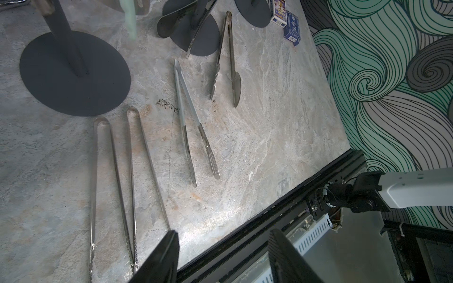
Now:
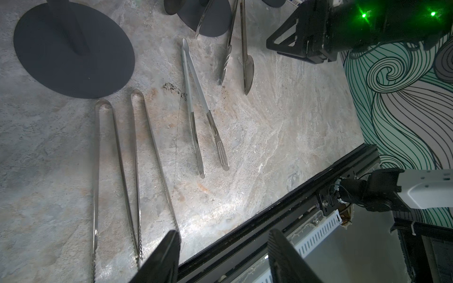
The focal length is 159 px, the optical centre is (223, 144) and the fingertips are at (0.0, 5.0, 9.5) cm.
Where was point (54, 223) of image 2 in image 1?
[53, 234]
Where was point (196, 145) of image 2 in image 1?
[188, 156]
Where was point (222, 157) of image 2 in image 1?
[213, 166]
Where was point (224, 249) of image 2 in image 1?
[217, 256]
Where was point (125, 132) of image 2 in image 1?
[121, 146]
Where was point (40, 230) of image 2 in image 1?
[40, 241]
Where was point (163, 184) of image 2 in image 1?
[158, 194]
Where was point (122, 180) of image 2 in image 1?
[118, 191]
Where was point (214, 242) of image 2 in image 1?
[207, 249]
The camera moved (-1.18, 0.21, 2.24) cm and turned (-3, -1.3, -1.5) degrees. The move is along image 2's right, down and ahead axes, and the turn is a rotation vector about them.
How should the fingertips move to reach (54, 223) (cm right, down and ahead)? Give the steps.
Same point in image 1: (53, 234)
Lens distortion: small
With the camera's turn undone = (53, 234) rotated by (3, 1.3, 1.5) degrees = (63, 217)
Parallax in x = 63 - 54 = 9 px, too small to triangulate
Estimated depth ≈ 21.0 cm
Right of the camera ≈ -22.4 cm
Down from the camera ≈ 9.8 cm
From the fingertips = (right, down, depth) - fingertips = (-22.4, 9.8, 21.0) - (0.0, 5.0, 9.5) = (-22.4, 4.8, 11.5) cm
Would closing now pinch that exact spot? no
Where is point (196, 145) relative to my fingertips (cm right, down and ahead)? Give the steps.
Same point in image 1: (188, 156)
Lens distortion: small
With the camera's turn undone = (188, 156) rotated by (3, 1.3, 1.5) degrees = (192, 147)
Parallax in x = 192 - 196 = -4 px, too small to triangulate
Estimated depth ≈ 28.8 cm
Right of the camera = (x - centre x) × depth / focal length = (196 - 223) × 28.8 / 159 = -4.9 cm
Down from the camera = (y - centre y) × depth / focal length = (145 - 144) × 28.8 / 159 = 0.2 cm
From the fingertips = (right, down, depth) - fingertips = (-4.9, 0.2, 28.8) - (0.0, 5.0, 9.5) = (-4.9, -4.8, 19.3) cm
Would closing now pinch that exact spot? no
